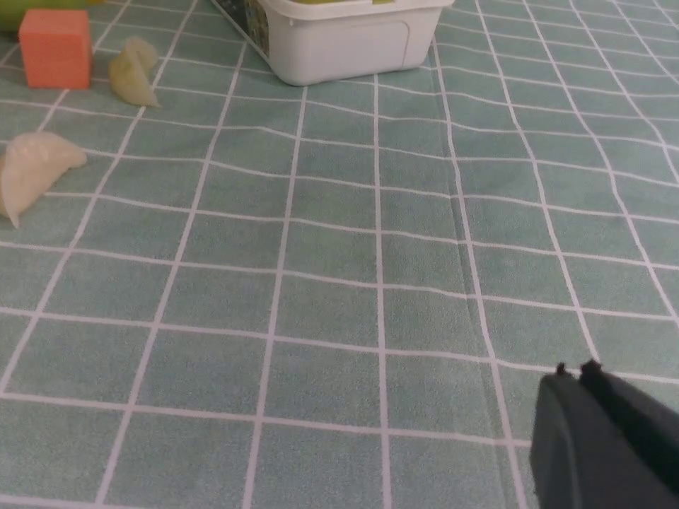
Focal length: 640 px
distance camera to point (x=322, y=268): 0.305 m
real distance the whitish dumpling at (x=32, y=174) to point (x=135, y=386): 0.130 m
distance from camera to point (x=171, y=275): 0.289 m
